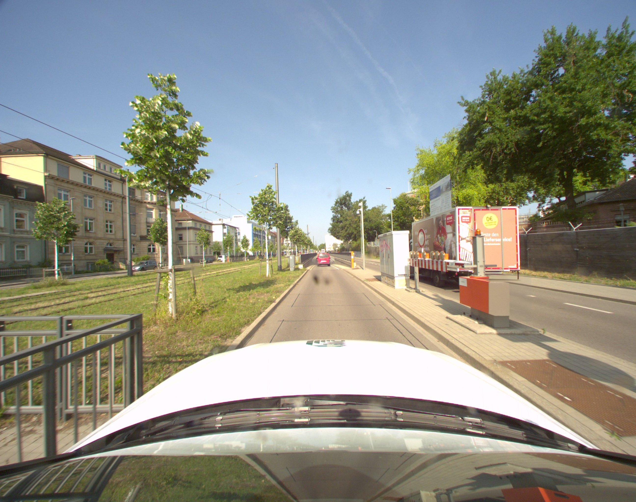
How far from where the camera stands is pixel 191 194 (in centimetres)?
582

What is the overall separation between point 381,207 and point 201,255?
189 feet

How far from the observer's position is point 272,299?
24.2 feet

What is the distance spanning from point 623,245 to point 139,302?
60.4 feet

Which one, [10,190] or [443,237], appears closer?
[443,237]

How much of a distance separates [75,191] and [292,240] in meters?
34.0

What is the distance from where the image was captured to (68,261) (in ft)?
114

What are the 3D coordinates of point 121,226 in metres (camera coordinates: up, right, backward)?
(4.17, -37.45, -44.26)

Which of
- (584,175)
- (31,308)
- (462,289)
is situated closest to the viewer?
(462,289)

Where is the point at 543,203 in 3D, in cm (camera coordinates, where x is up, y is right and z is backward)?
(1110, 5421, -5849)

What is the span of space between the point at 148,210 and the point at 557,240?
205 ft

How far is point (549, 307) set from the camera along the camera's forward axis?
20.3 feet

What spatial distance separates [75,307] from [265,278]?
850cm

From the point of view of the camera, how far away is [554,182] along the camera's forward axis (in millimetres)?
15408

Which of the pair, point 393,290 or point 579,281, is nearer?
point 393,290

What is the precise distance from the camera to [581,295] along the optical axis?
25.2 ft

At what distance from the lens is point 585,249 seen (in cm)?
1057

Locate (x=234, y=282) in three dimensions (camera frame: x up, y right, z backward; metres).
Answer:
(-1.90, -5.12, -13.80)

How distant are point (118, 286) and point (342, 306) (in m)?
15.0

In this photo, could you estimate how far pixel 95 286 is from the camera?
48.1ft

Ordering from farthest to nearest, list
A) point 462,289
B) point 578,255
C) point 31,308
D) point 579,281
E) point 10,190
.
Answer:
1. point 10,190
2. point 578,255
3. point 579,281
4. point 31,308
5. point 462,289

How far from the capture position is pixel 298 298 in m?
8.15

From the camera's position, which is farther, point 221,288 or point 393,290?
point 221,288
